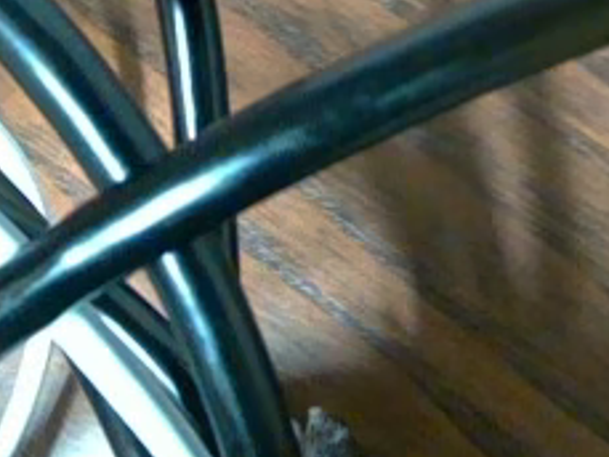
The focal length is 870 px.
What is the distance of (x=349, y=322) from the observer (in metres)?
0.10

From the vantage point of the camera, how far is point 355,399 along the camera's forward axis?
104mm

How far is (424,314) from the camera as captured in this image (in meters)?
0.10

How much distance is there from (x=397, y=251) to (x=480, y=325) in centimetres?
1.3

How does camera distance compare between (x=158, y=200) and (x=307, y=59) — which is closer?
(x=158, y=200)

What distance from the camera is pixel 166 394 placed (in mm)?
66

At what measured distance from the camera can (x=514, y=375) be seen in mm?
102

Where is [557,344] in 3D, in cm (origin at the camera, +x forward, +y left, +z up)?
(10.2, -2.9, -1.3)

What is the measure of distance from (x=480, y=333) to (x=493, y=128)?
2.4 centimetres

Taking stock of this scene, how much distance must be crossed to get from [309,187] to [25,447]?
49 mm

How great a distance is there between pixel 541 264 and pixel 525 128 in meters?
0.02

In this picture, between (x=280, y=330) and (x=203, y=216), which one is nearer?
(x=203, y=216)

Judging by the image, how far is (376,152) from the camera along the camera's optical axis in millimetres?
107

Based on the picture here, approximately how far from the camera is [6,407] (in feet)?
0.36

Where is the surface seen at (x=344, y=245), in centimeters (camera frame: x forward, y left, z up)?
(10.6, -0.5, -0.2)

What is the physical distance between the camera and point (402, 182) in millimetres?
106

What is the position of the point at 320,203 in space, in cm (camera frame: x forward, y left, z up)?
(10.8, -0.2, 0.3)

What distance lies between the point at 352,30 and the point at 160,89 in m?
0.03

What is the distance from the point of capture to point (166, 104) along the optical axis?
0.366 feet

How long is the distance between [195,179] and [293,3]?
6.6 centimetres
